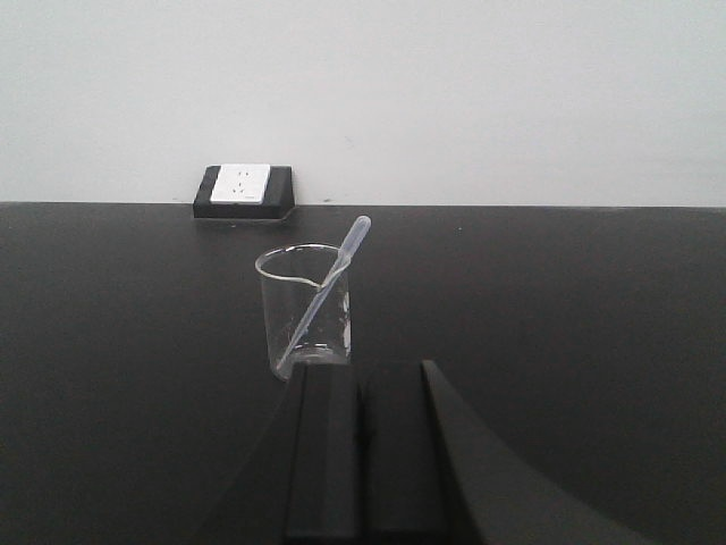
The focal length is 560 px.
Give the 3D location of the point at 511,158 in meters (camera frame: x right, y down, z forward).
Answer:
(0.236, -0.155, 0.898)

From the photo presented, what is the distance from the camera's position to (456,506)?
0.076 meters

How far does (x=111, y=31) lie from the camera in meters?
0.905

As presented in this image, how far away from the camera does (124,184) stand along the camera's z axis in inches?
39.39

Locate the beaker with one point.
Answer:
[329,332]

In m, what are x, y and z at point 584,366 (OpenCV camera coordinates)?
(0.181, 0.090, 0.462)

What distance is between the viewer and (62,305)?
0.604 m

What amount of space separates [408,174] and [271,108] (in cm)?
24.9

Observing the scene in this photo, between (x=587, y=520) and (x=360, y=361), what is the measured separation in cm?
41.3

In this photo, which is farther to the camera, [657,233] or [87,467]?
[657,233]

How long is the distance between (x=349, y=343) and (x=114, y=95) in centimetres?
68.7

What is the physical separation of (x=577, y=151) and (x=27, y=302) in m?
0.777

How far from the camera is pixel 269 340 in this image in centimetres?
44.5

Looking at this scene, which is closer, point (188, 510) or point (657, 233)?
point (188, 510)

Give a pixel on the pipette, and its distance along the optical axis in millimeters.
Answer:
(346,249), 435 millimeters

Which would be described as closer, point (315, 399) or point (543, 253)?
point (315, 399)

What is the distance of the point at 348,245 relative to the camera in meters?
0.435

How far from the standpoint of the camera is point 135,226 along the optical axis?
0.872m

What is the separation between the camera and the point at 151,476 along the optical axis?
1.176ft
